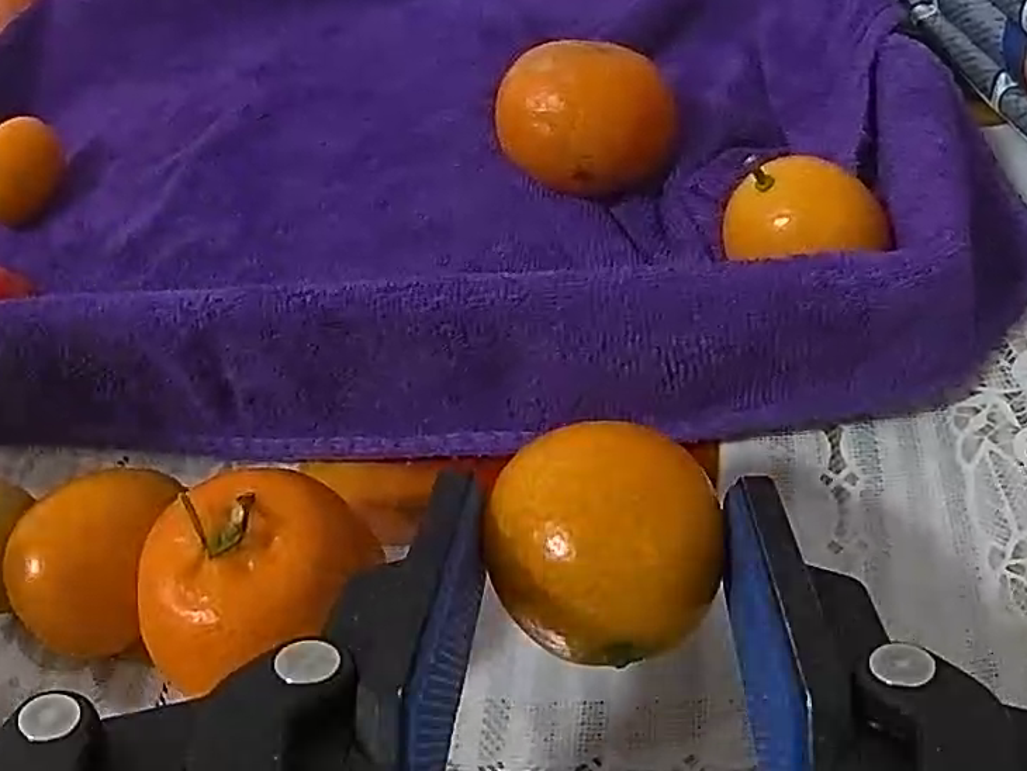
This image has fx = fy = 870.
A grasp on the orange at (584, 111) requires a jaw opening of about 4.3 cm.
